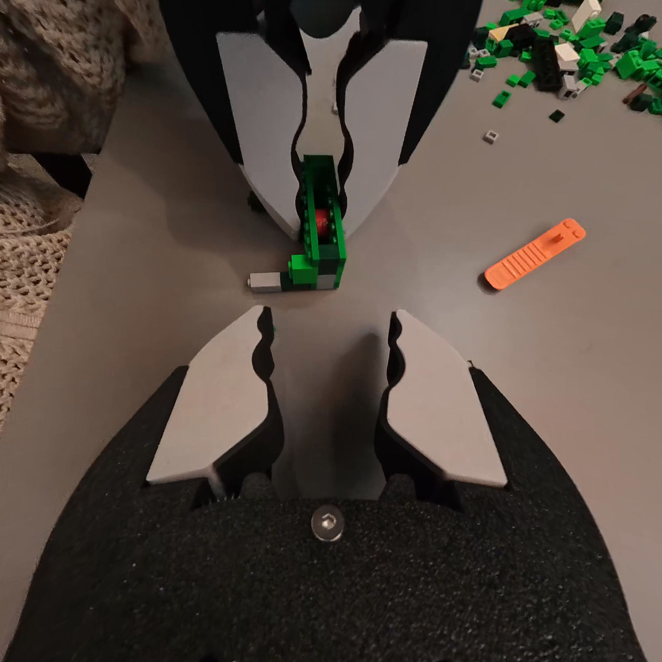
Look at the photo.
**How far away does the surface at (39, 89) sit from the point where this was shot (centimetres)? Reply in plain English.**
The surface at (39, 89) sits 19.4 centimeters from the camera.

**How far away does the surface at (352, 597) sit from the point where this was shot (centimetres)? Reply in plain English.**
The surface at (352, 597) sits 4.1 centimeters from the camera.

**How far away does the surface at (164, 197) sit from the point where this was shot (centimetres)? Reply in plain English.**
The surface at (164, 197) sits 17.3 centimeters from the camera.

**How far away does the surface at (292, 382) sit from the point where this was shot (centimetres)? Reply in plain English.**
The surface at (292, 382) sits 14.6 centimeters from the camera.

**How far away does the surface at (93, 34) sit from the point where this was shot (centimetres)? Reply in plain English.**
The surface at (93, 34) sits 17.0 centimeters from the camera.

